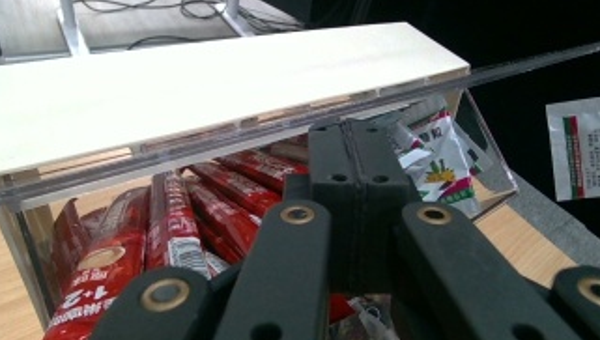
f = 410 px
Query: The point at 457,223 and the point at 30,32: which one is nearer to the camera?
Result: point at 457,223
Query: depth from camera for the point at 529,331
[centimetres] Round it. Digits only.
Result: 5
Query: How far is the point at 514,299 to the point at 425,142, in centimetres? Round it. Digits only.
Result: 22
